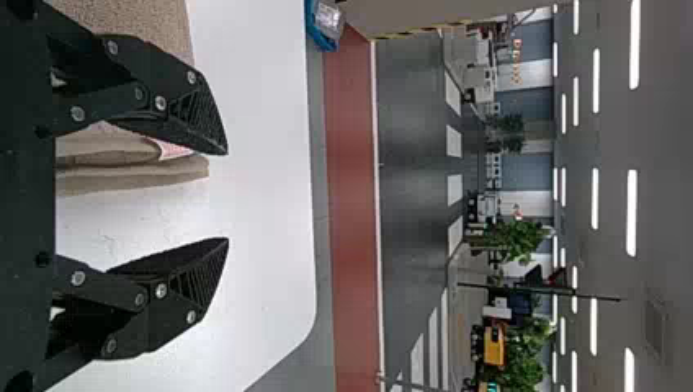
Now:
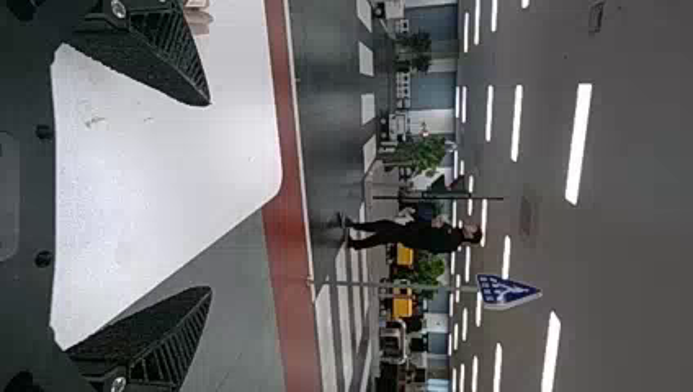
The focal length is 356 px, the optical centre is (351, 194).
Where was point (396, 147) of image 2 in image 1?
[485, 230]
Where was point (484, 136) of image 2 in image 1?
[590, 223]
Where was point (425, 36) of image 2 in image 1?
[518, 118]
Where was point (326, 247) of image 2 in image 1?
[401, 337]
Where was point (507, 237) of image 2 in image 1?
[628, 350]
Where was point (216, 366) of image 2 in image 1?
out of view
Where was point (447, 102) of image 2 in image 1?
[543, 183]
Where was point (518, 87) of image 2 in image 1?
[632, 172]
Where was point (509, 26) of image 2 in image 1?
[614, 107]
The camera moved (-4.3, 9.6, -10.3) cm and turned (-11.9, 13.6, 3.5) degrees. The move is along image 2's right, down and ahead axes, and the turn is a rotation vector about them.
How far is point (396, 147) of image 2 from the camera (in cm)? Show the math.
Same point in image 1: (485, 230)
Lens distortion: small
Corrected for the turn = (485, 230) rotated by (11.9, -13.6, -3.5) degrees = (394, 150)
Shift in y = 150 - 147 = 3 px, too small to triangulate
Estimated depth ≈ 956.5 cm
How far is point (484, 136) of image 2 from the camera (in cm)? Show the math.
Same point in image 1: (590, 223)
Lens distortion: small
Corrected for the turn = (590, 223) rotated by (11.9, -13.6, -3.5) degrees = (483, 139)
Shift in y = 139 - 136 = 3 px, too small to triangulate
Estimated depth ≈ 903.5 cm
